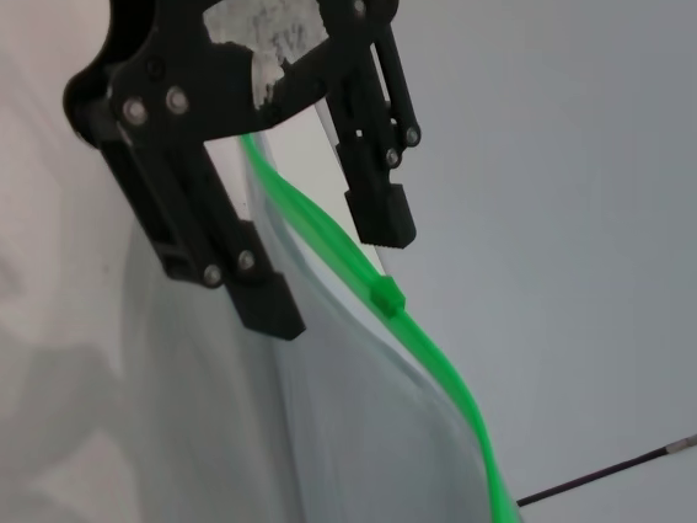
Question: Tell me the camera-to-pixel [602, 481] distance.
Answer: 16.4 inches

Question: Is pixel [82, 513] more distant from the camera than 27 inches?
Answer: no

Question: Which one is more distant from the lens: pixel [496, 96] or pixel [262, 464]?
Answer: pixel [496, 96]

